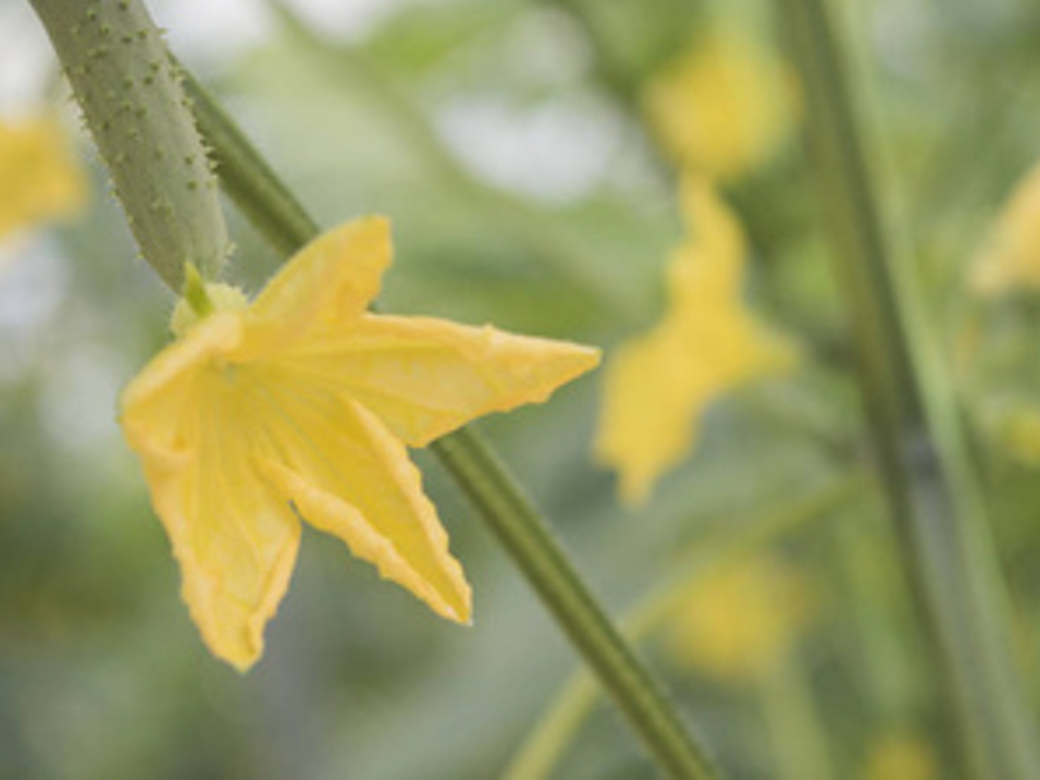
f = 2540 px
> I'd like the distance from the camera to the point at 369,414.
About 8.5 in
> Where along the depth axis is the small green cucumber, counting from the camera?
About 8.3 in
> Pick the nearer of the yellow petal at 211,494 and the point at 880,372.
The yellow petal at 211,494
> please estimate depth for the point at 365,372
About 8.5 in
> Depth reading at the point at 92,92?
About 8.4 in
